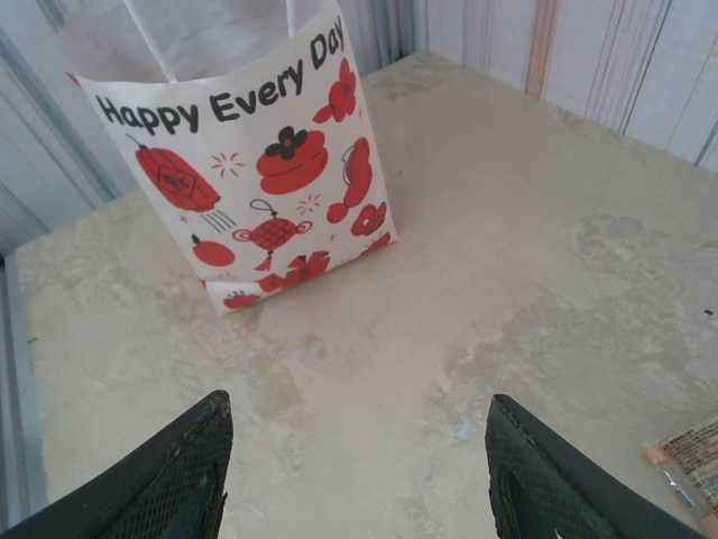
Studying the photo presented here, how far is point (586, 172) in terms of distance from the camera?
504 millimetres

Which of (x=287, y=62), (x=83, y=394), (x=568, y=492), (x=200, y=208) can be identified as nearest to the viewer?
(x=568, y=492)

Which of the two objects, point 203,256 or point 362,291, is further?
point 362,291

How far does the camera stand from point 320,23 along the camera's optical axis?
267 millimetres

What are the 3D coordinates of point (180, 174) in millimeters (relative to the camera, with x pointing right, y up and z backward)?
(-119, 62, -297)

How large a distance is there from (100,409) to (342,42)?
38.1cm

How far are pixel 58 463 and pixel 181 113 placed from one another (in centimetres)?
32.6

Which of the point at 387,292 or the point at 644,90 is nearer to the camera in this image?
the point at 387,292

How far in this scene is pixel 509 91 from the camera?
641mm

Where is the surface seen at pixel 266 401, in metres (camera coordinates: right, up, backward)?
(-0.079, -0.118, -0.386)

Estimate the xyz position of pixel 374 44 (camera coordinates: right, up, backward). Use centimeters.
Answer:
(3.2, 39.8, -78.8)

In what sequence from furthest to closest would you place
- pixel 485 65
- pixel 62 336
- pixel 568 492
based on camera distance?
pixel 485 65, pixel 62 336, pixel 568 492

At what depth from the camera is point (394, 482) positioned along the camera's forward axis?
1.068 feet

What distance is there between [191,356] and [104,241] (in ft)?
0.811

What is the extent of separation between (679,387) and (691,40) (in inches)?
13.27

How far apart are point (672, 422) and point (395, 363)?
0.691 ft

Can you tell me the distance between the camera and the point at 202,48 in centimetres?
40.7

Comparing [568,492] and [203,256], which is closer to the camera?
[568,492]

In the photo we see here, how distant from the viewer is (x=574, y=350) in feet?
1.210

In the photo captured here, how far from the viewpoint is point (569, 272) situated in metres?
0.420

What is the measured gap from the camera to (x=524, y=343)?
1.250ft

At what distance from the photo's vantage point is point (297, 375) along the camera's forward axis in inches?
15.63

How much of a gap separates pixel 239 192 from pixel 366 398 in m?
0.196
